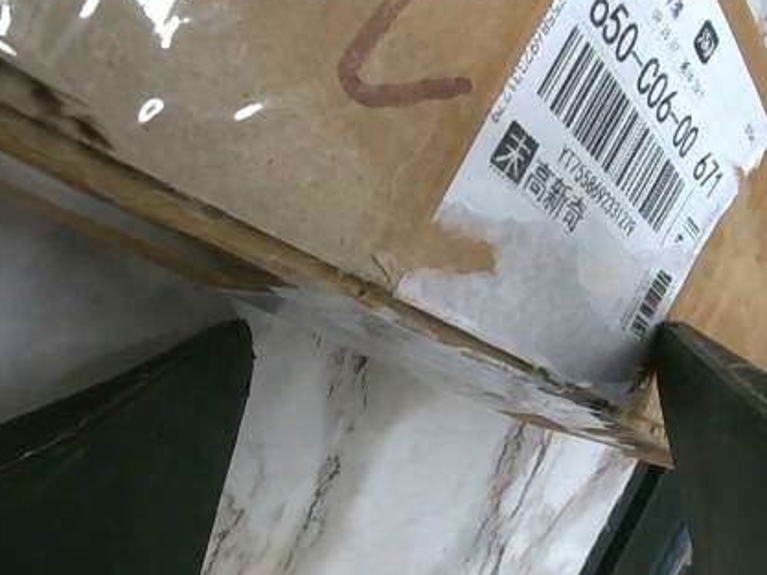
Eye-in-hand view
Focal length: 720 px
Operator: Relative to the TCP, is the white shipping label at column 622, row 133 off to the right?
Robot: yes
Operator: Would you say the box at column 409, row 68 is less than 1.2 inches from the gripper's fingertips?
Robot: no
